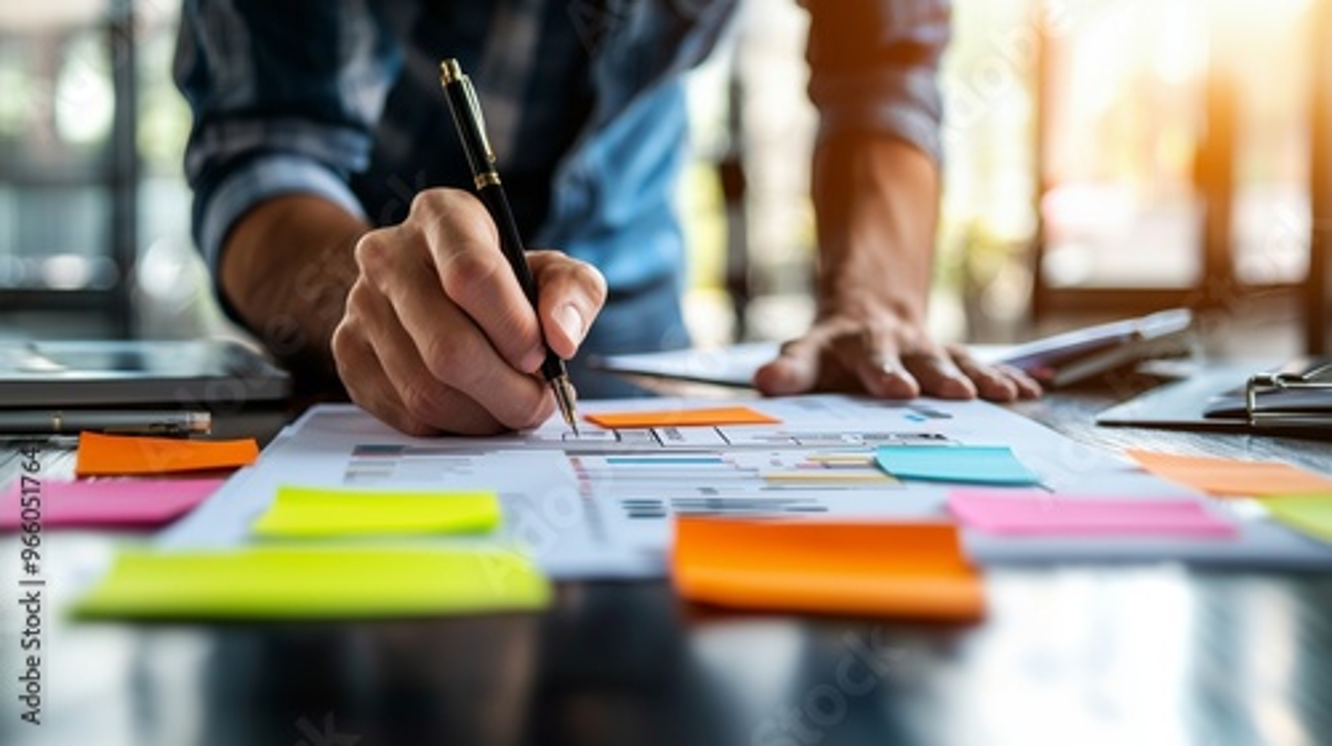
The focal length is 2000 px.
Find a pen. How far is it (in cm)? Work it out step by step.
Position in the image: (499, 211)
Edge pixels: (446, 59), (576, 432)
Apparent span = sqrt((576 - 446)**2 + (432 - 59)**2) = 395 px
True span ~ 11.5 cm
Distance from the camera = focal length * true span / apparent span = 2000 * 11.5 / 395 = 58.2 cm
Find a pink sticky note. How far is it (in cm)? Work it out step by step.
Position in the image: (1085, 515)
Edge pixels: (949, 507), (1234, 526)
Apparent span = sqrt((1234 - 949)**2 + (526 - 507)**2) = 286 px
True span ~ 6.3 cm
Distance from the camera = focal length * true span / apparent span = 2000 * 6.3 / 286 = 44.1 cm
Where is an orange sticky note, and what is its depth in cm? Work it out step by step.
Position in the image: (827, 568)
Edge pixels: (672, 558), (979, 576)
Apparent span = sqrt((979 - 672)**2 + (576 - 558)**2) = 308 px
True span ~ 6.1 cm
Distance from the camera = focal length * true span / apparent span = 2000 * 6.1 / 308 = 39.6 cm
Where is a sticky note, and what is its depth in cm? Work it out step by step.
Position in the image: (310, 584)
Edge pixels: (75, 606), (544, 579)
Apparent span = sqrt((544 - 75)**2 + (606 - 579)**2) = 470 px
True span ~ 9.0 cm
Distance from the camera = focal length * true span / apparent span = 2000 * 9.0 / 470 = 38.3 cm
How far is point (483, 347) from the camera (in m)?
0.555
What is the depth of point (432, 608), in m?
0.374
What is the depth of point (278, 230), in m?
0.767
